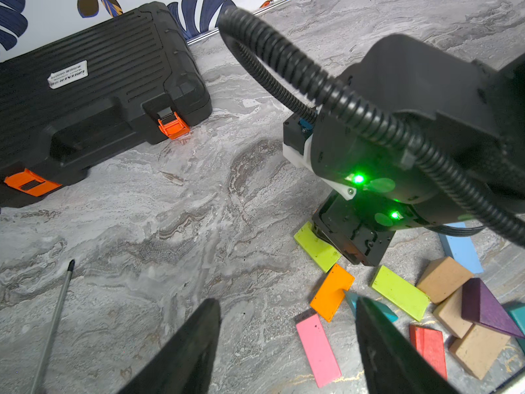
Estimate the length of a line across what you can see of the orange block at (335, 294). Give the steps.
Actual size: about 3.0 cm
Edges: (321, 286), (343, 299)
Apparent size = sqrt((343 - 321)^2 + (299 - 286)^2) = 26 px
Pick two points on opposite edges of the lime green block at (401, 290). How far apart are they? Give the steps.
Actual size: about 2.9 cm
Edges: (393, 302), (408, 282)
Apparent size = sqrt((408 - 393)^2 + (302 - 282)^2) = 25 px
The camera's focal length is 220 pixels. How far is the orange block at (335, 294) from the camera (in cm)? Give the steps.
Distance from the camera = focal length * actual size / apparent size = 220 * 3.0 / 26 = 25.4 cm
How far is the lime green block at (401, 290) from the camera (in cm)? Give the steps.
Distance from the camera = focal length * actual size / apparent size = 220 * 2.9 / 25 = 25.5 cm
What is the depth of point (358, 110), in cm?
6.7
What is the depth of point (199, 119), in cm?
39.6
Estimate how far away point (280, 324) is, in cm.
27.4
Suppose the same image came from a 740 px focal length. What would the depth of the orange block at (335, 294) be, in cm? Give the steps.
Distance from the camera = focal length * actual size / apparent size = 740 * 3.0 / 26 = 85.4 cm
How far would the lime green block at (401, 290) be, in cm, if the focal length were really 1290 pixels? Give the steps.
Distance from the camera = focal length * actual size / apparent size = 1290 * 2.9 / 25 = 149.6 cm
